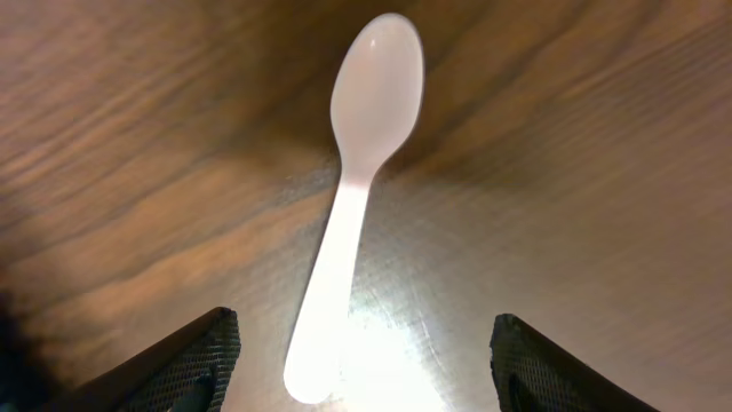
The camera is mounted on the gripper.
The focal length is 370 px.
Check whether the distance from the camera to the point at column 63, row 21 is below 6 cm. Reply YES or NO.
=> NO
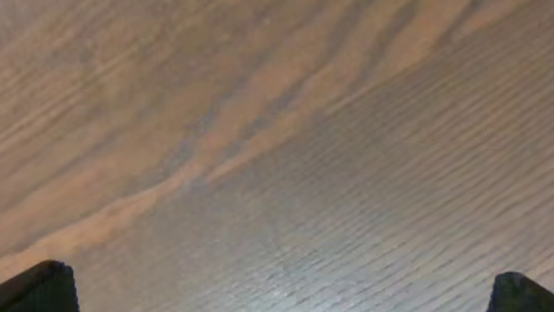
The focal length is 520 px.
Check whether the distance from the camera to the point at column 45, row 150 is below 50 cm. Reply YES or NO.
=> YES
